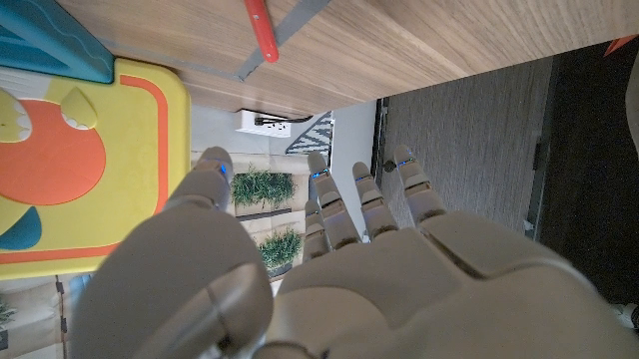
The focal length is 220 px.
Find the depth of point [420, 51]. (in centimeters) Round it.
24cm
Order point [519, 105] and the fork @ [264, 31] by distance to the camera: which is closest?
the fork @ [264, 31]
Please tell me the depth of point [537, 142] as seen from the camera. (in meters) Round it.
1.14m
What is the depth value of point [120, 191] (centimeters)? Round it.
32cm
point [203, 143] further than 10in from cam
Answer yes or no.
yes
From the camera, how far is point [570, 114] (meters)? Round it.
1.04m
